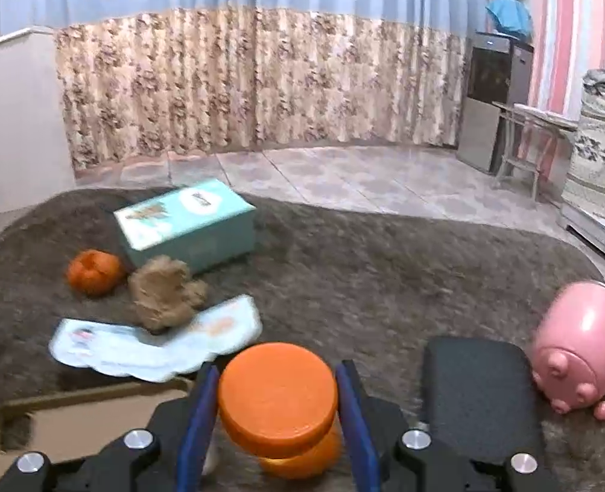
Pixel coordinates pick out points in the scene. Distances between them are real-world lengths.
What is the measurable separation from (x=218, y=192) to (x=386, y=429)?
0.288 m

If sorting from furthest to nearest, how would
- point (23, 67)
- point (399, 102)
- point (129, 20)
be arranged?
point (399, 102)
point (129, 20)
point (23, 67)

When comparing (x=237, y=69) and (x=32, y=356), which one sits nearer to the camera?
(x=32, y=356)

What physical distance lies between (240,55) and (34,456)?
7.616 feet

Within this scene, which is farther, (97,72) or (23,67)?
(97,72)

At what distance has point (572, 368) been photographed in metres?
0.181

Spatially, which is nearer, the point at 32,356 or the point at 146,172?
the point at 32,356

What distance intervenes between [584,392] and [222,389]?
0.221 meters

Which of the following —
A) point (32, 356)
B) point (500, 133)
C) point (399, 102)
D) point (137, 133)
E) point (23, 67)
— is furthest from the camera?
point (399, 102)

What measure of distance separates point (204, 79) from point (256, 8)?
0.547 meters

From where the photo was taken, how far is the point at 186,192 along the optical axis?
336mm

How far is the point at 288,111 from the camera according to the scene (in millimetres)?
2334

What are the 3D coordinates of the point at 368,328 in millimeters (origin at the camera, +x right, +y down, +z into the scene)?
(49, 60, 268)

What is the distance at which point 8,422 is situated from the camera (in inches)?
6.44

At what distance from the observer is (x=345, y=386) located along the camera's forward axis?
10.3 centimetres

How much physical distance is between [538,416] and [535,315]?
12.1 centimetres

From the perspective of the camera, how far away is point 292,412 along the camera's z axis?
100 millimetres

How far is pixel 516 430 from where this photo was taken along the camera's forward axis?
17.3 centimetres

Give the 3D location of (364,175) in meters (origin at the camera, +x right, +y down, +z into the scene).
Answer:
(0.353, -0.400, 2.086)

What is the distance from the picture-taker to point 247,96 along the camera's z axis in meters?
2.170

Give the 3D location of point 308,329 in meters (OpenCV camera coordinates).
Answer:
(0.005, 0.060, 0.266)

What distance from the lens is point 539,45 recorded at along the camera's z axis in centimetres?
197.3

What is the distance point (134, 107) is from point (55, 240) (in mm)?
1962
